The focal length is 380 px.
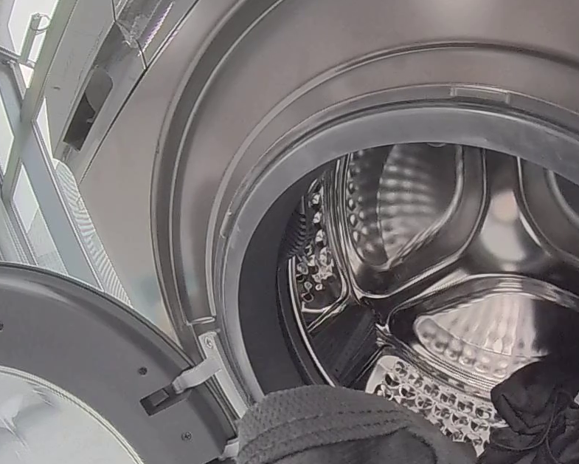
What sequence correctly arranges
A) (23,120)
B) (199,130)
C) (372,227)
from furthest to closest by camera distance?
1. (23,120)
2. (372,227)
3. (199,130)

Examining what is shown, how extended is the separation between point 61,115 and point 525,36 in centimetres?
36.5

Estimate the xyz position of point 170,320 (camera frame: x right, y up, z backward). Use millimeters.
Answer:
(-109, -79, -338)

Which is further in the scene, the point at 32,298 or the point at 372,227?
the point at 372,227

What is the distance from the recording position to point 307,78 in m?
0.178

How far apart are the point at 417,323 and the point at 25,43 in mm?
2574

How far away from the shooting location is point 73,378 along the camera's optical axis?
0.275 meters

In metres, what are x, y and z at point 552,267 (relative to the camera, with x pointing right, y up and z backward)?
(0.291, -0.035, -0.367)

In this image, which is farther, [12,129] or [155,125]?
[12,129]

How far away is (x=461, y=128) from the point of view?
13.3cm

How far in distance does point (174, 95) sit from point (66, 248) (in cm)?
256.0

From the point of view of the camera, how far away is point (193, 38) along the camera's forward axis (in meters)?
0.200

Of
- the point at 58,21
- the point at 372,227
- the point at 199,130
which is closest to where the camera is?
the point at 199,130

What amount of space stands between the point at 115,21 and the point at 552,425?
0.479 m

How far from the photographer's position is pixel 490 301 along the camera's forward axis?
0.437m

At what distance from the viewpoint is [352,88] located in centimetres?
16.4

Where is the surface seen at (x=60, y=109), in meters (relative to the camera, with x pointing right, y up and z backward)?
(-0.216, 0.117, -0.327)

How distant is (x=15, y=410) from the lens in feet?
0.842

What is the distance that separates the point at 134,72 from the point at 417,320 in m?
0.466

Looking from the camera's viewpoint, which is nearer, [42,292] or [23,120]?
[42,292]

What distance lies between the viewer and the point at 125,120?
0.270m

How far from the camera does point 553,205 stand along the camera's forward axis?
0.348 m

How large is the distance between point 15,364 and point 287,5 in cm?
32.4
